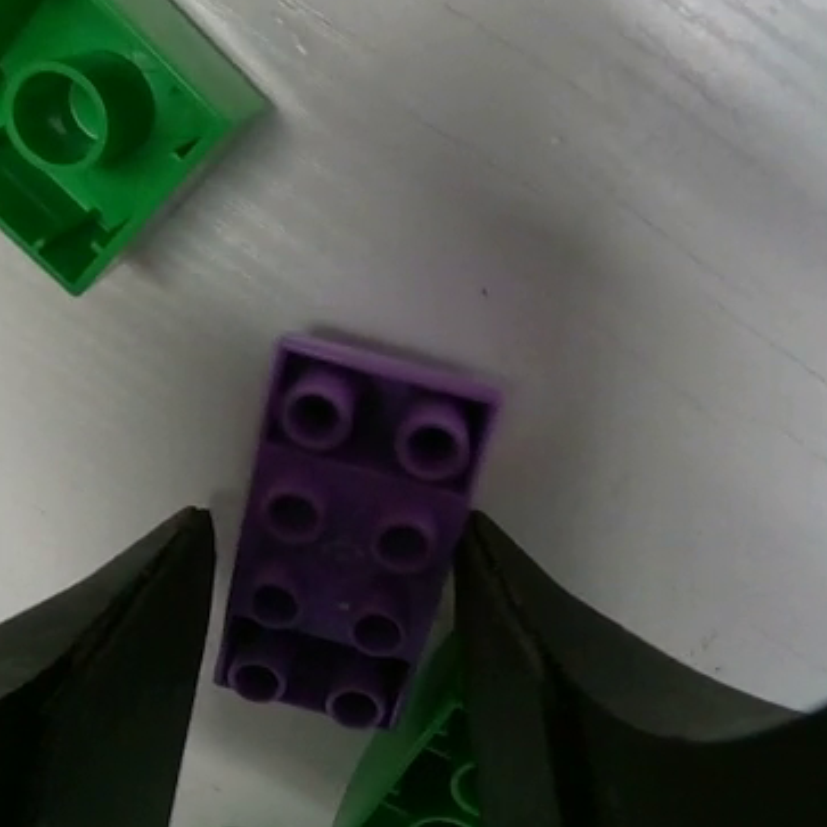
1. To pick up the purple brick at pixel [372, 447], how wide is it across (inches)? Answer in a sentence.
The true width of the purple brick at pixel [372, 447] is 1.2 inches.
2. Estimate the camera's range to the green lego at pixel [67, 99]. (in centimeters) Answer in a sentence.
The green lego at pixel [67, 99] sits 11.3 centimeters from the camera.
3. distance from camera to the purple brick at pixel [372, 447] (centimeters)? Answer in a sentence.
In camera coordinates, the purple brick at pixel [372, 447] has a depth of 12.8 centimeters.
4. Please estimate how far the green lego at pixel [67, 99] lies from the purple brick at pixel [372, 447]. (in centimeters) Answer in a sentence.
The 3D distance between the green lego at pixel [67, 99] and the purple brick at pixel [372, 447] comes to 6.1 centimeters.
